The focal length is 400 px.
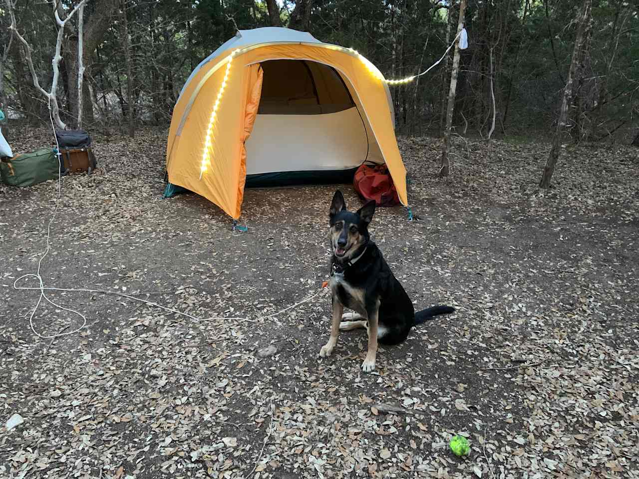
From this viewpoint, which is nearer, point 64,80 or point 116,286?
point 116,286

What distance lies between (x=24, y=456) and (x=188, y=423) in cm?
98

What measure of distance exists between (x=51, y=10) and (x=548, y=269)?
1445 centimetres

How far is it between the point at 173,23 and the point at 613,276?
12.1 metres

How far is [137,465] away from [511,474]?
2.32m

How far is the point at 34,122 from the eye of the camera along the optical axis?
38.0 feet

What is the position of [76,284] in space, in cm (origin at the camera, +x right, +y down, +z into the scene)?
(-269, 50, 444)

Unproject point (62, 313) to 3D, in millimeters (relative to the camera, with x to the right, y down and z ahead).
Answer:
(-2523, 727, 3928)

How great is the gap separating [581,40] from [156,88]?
12609 millimetres

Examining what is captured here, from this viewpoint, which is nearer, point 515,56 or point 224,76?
point 224,76

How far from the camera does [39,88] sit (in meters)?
7.82

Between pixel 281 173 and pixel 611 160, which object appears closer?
pixel 281 173

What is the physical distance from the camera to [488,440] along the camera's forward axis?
8.84 ft

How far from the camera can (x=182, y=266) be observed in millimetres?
4926

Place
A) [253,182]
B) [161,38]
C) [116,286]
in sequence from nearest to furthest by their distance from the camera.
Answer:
[116,286] < [253,182] < [161,38]

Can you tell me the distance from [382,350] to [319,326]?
0.67 m

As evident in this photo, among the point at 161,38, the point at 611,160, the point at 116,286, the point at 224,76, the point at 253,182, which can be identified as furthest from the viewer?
the point at 161,38

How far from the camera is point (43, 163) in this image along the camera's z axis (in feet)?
23.9

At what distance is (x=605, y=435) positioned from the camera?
273 cm

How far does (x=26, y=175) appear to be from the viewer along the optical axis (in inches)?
279

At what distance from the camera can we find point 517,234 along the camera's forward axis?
608 centimetres

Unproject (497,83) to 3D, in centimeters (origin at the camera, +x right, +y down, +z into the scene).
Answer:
(582, -509, 1307)

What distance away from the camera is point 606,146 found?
10.8 metres
